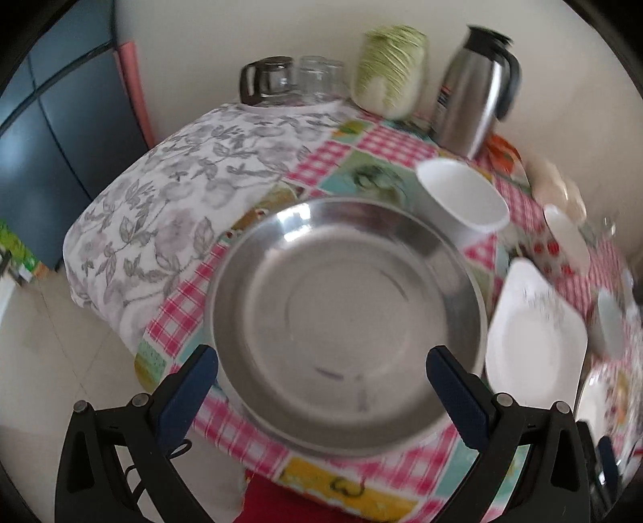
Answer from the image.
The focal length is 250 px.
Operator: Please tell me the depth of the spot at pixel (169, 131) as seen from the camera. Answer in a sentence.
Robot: The spot at pixel (169, 131) lies at roughly 0.971 metres from the camera.
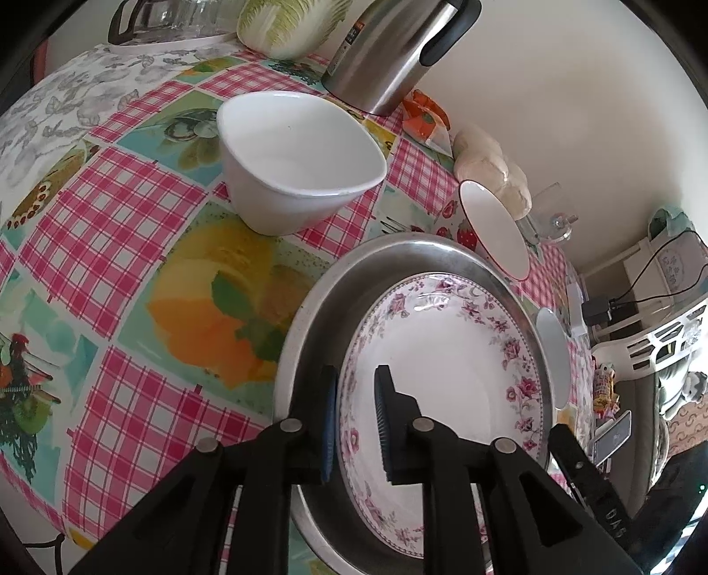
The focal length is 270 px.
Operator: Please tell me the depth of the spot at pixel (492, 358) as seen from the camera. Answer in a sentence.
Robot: The spot at pixel (492, 358) lies at roughly 0.192 metres from the camera.
